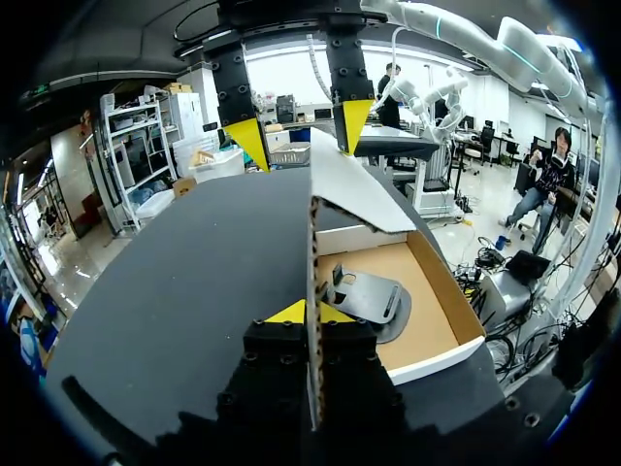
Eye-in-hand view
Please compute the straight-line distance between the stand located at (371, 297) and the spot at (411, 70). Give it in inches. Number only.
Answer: 199.7
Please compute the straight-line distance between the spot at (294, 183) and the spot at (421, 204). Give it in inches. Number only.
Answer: 55.7
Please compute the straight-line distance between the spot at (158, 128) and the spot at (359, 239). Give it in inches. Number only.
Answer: 162.8
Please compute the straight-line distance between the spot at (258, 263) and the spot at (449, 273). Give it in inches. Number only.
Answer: 9.5
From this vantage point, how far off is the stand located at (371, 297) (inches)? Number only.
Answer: 7.0
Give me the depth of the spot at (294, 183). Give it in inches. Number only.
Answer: 21.5
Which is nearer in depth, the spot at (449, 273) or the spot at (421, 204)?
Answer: spot at (449, 273)
